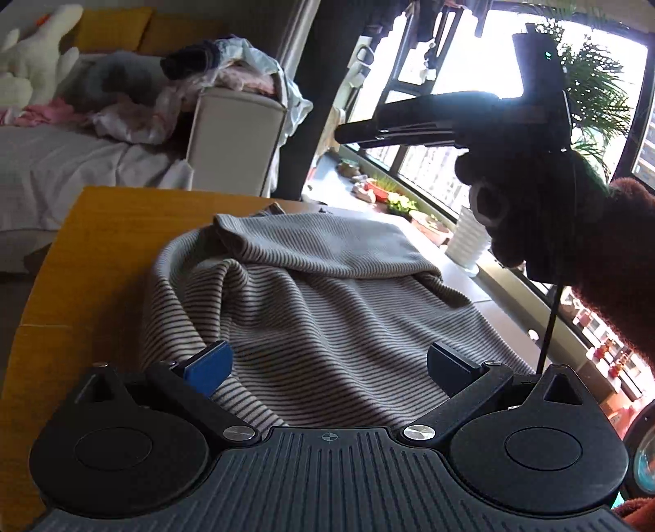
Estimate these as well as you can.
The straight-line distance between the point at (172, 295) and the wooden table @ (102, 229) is 0.189 metres.
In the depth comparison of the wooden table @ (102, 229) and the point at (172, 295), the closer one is the point at (172, 295).
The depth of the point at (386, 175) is 3.080 metres.
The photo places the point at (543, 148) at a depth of 0.148 metres.
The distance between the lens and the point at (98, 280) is 0.218 metres.
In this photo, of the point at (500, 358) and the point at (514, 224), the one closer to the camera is the point at (514, 224).
